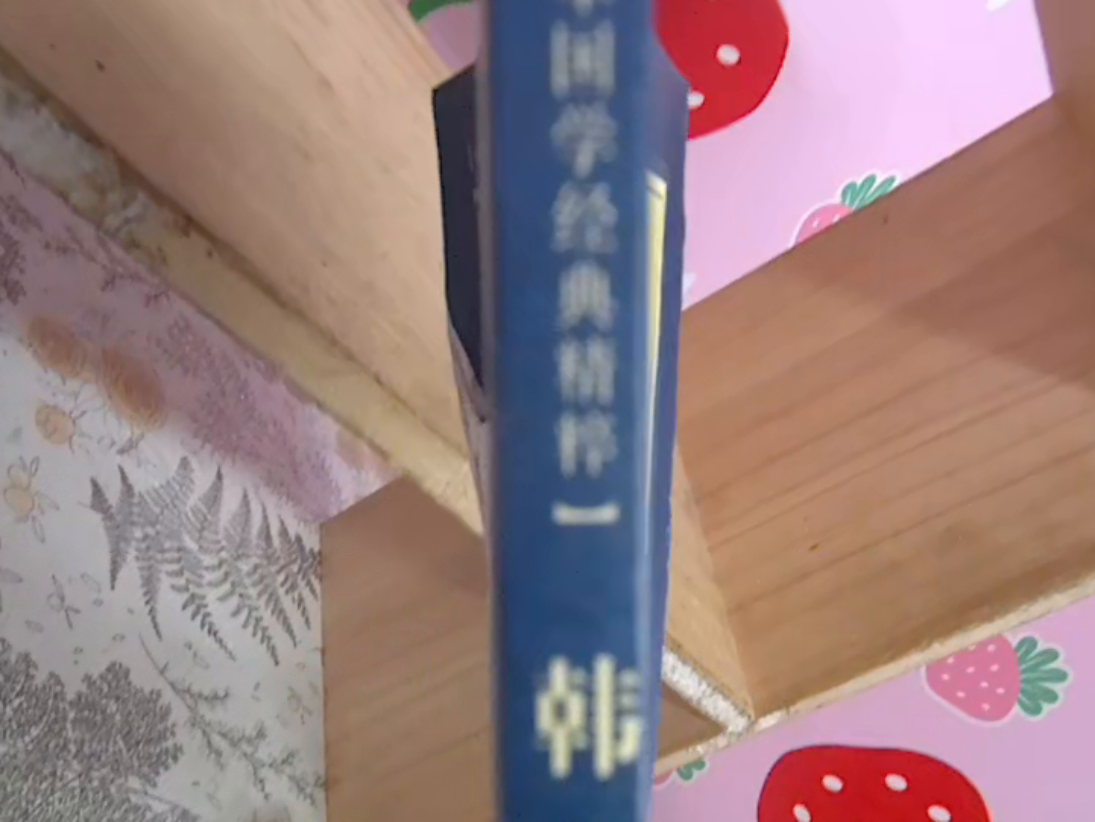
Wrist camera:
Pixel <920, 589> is 29.0 centimetres above the work surface.
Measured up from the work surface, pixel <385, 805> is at 3.5 centimetres.
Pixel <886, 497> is 29.1 centimetres above the work surface.
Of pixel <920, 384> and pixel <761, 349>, pixel <920, 384> is higher.
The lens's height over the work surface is 31.7 centimetres.
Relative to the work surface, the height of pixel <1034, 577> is 32.7 centimetres.
